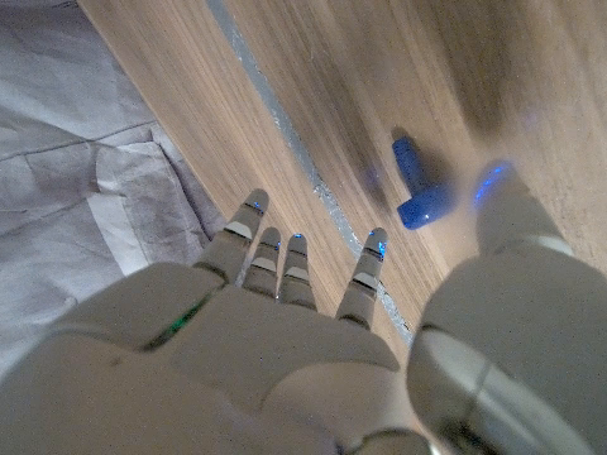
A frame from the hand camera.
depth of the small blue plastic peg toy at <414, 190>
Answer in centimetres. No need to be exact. about 16 centimetres
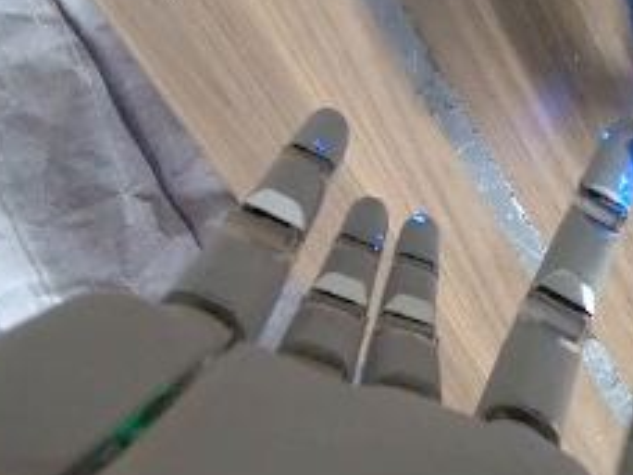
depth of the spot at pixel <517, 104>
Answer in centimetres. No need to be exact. about 20 centimetres
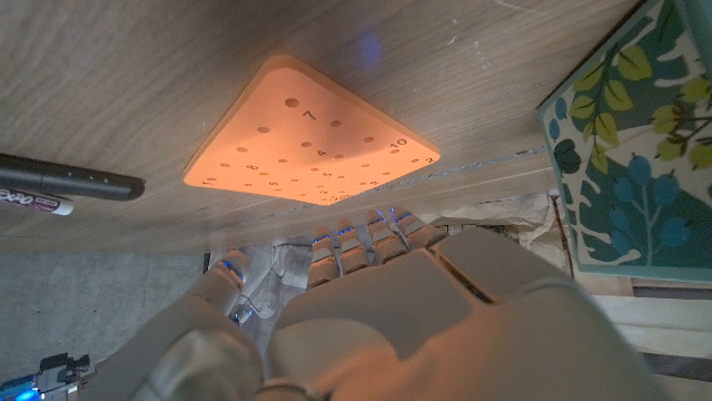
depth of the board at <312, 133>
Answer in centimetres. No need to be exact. about 23 centimetres
